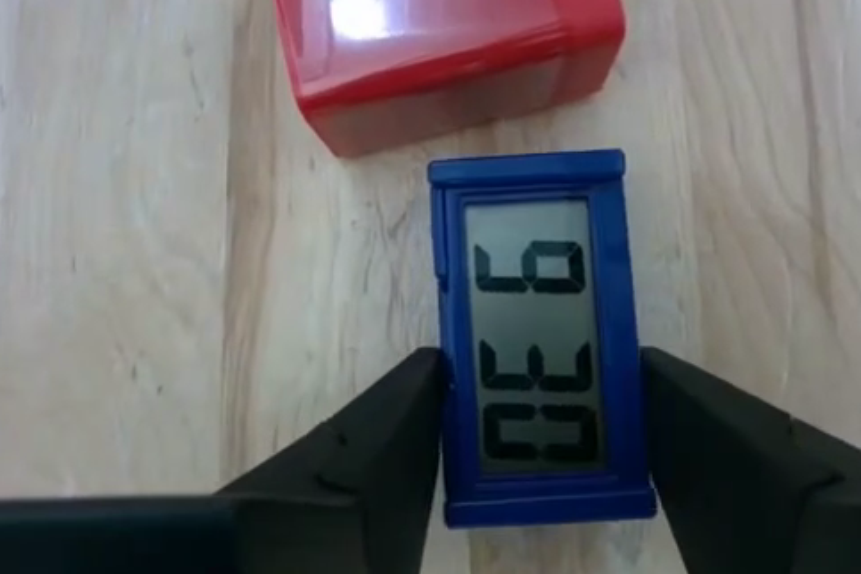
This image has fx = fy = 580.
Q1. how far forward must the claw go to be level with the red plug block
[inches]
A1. Around 0.4 inches.

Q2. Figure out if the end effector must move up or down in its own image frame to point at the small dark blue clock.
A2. Up.

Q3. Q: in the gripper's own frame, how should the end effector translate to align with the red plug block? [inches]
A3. Left by 0.7 inches, up by 2.4 inches.

